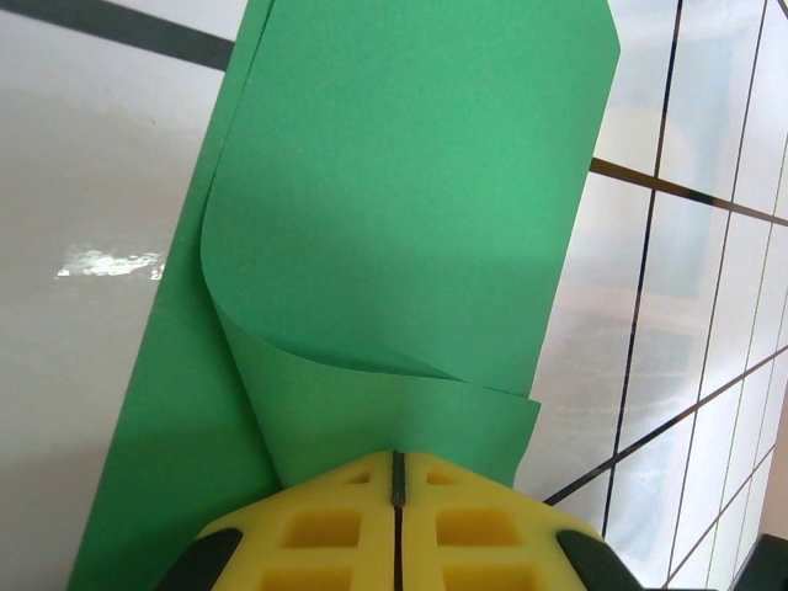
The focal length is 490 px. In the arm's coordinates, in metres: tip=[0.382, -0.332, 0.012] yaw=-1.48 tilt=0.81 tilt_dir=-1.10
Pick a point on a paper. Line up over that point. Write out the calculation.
Paper: at (405, 185)
Spot straight below the gripper: (387, 469)
Error right in the image ≈ 0.004 m
Error up in the image ≈ 0.055 m
Image right, in the arm's axes = (cos(yaw), sin(yaw)) = (cos(-1.48), sin(-1.48)) = (0.091, -0.996)
Image up, in the arm's axes = (-sin(yaw), cos(yaw)) = (0.996, 0.091)
Move = error right * image right + error up * image up = 0.004 * (0.091, -0.996) + 0.055 * (0.996, 0.091) = (0.055, 0.001) m
Goal = tip + move = (0.382, -0.332) + (0.055, 0.001) = (0.437, -0.331) m
Length of the move = sqrt(0.055^2 + 0.001^2) = 0.055 m
Lined up already (within 0.02 m)? 0.055 >= 0.02, so no
